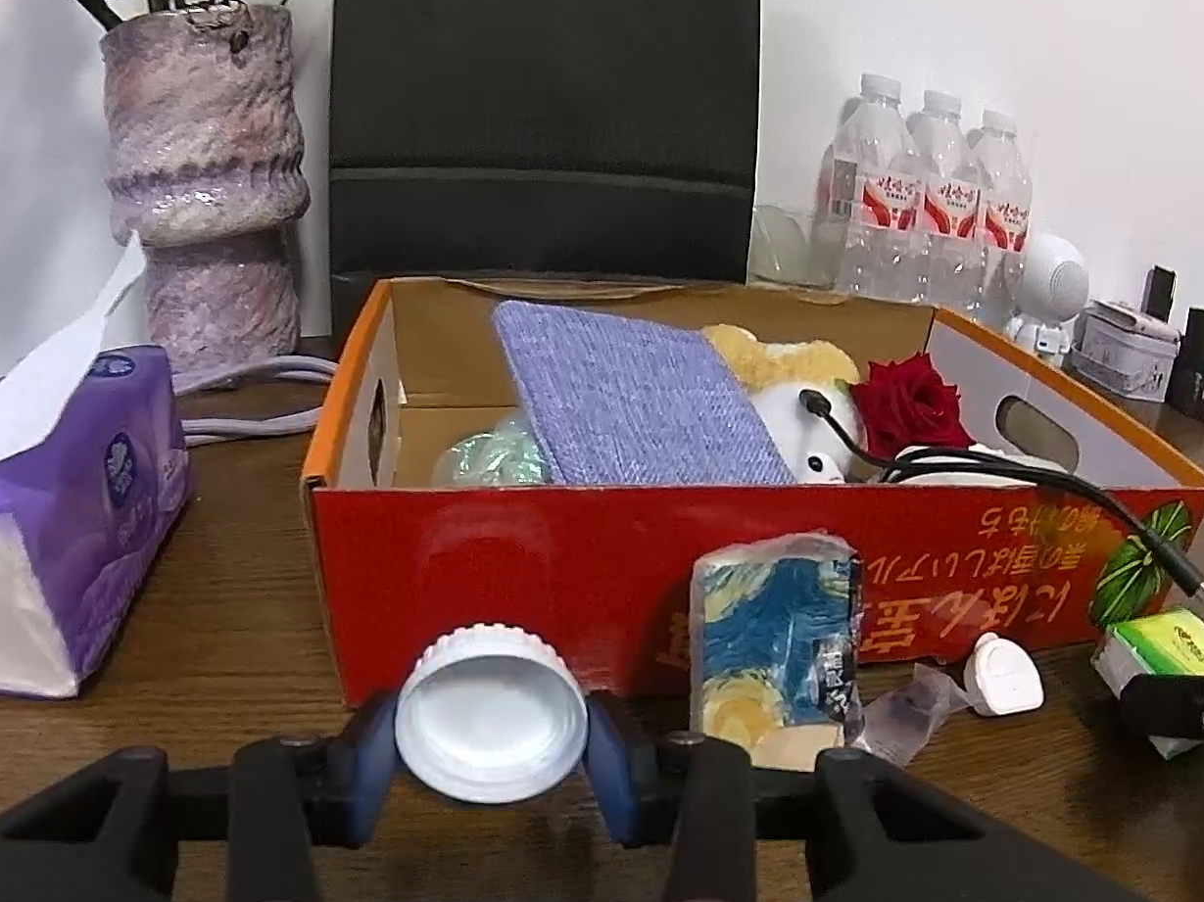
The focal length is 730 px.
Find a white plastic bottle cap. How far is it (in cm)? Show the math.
Pixel: (490, 723)
Opposite edges: (491, 625), (491, 804)
Apparent span = 804 - 625 = 179 px
Actual span ≈ 3.5 cm
Distance from the camera = focal length · actual span / apparent span = 730 · 3.5 / 179 = 14.3 cm
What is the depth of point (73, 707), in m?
0.197
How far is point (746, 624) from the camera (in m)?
0.163
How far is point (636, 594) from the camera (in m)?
0.180
